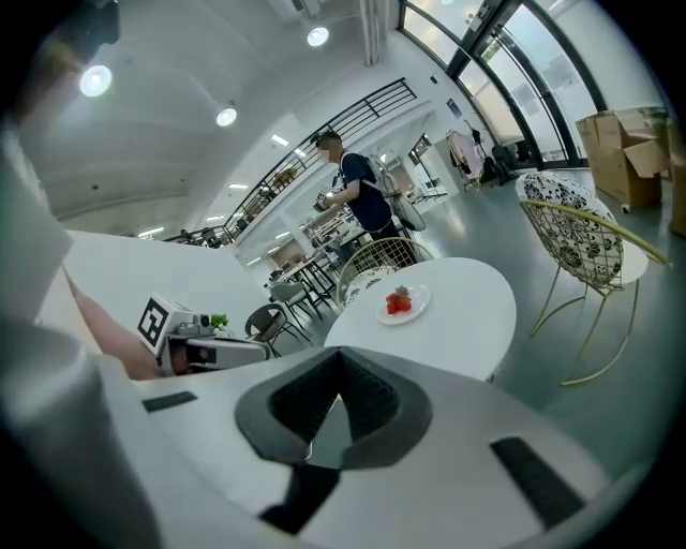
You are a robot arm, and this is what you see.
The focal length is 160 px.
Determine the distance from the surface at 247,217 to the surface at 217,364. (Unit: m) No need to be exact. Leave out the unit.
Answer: 6.42
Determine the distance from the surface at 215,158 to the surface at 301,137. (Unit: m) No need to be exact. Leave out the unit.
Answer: 2.58
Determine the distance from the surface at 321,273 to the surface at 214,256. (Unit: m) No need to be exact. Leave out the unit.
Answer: 2.46
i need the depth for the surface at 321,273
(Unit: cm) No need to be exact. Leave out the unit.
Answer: 326
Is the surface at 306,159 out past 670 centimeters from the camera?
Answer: no
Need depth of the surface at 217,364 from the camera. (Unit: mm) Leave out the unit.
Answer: 155
